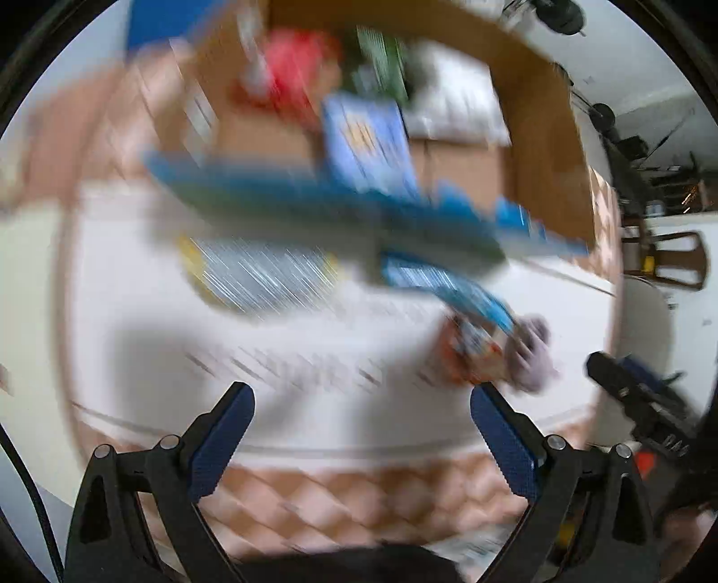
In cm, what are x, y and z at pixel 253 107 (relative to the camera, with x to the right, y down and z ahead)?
(-9.8, -18.0, 19.1)

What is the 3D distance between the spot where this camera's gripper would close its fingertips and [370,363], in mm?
121

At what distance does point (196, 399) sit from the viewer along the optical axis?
0.688 feet

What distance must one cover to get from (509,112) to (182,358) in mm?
479

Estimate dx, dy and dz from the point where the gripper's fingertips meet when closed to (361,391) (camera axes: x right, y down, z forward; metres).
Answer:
(0.001, 0.046, 0.119)

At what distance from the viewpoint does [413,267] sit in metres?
0.240

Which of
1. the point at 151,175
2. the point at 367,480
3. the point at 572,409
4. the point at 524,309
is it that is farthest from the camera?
the point at 572,409

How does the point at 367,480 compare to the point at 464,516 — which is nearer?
the point at 367,480

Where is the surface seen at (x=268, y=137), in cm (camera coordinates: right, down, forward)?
(-8.2, -15.0, 20.4)

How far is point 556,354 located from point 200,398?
1.455ft

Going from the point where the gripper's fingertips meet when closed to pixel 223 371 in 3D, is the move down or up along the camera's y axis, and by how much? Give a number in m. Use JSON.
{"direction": "down", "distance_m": 0.024}

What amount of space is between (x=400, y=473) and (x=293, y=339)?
19.4cm

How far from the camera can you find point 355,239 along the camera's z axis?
0.237 meters

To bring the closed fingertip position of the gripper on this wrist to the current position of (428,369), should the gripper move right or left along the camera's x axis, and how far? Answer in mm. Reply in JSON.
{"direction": "right", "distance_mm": 68}

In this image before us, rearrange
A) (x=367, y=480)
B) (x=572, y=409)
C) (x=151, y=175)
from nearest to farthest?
(x=151, y=175)
(x=367, y=480)
(x=572, y=409)

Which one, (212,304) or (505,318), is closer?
(212,304)

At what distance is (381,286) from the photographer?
0.808 feet

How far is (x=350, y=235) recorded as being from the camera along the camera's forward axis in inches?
9.27

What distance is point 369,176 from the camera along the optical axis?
20.2 centimetres

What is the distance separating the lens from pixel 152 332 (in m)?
0.196

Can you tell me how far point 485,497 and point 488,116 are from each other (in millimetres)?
491

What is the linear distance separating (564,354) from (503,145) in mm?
307

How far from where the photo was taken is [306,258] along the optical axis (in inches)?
8.88

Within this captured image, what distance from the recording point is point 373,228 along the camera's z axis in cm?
23.9

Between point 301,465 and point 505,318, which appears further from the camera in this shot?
point 505,318

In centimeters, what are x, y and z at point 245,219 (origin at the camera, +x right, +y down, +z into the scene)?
(-9.7, -7.2, 21.1)

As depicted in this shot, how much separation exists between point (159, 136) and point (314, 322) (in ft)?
0.815
